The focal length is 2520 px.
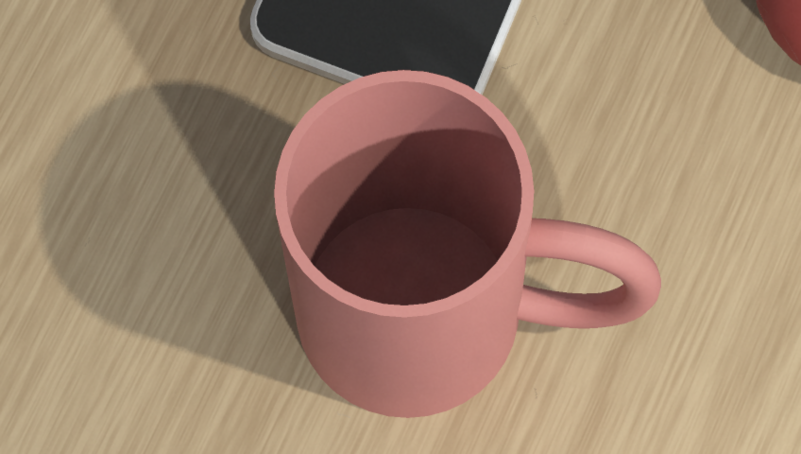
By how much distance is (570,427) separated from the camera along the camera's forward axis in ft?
2.38

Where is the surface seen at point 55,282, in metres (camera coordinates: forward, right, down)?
(0.741, -0.101, 0.016)

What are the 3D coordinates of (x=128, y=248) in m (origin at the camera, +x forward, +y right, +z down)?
(0.744, -0.080, 0.006)

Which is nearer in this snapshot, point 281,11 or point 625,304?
point 625,304

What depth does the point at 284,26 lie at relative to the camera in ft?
2.48

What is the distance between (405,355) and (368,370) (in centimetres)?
2.5

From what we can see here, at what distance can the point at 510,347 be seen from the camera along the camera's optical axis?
0.73 metres

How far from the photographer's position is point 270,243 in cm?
74.4

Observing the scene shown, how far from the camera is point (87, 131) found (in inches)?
29.72

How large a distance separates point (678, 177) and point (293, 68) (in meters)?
0.12

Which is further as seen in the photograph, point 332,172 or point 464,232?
point 464,232

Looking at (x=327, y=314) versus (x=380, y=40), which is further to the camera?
(x=380, y=40)

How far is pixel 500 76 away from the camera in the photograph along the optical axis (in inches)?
29.88

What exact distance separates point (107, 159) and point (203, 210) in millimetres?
33

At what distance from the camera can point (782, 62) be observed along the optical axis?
0.76 m

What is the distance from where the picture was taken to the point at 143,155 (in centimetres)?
75.2

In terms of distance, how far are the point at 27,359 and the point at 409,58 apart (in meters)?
0.14
